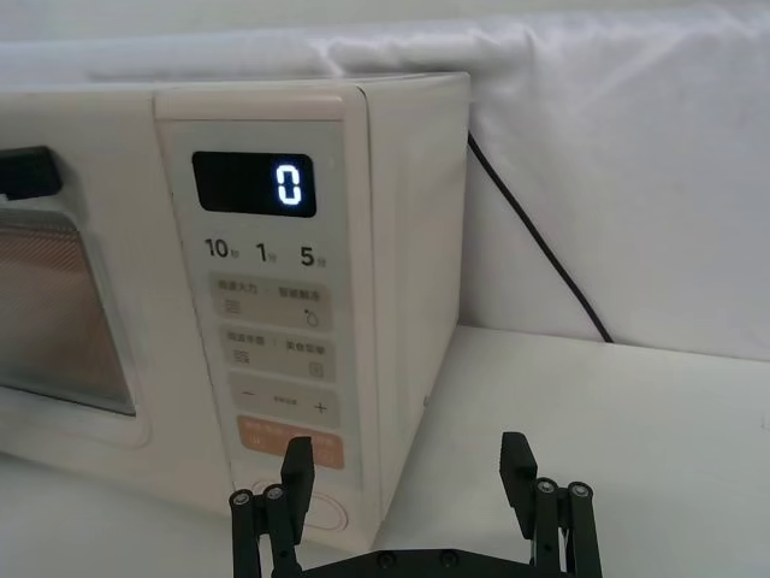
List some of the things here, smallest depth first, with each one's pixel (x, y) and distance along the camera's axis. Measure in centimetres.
- white microwave oven: [199, 279], 21.2 cm
- white satin cloth: [637, 143], 39.3 cm
- black power cord: [474, 147], 43.8 cm

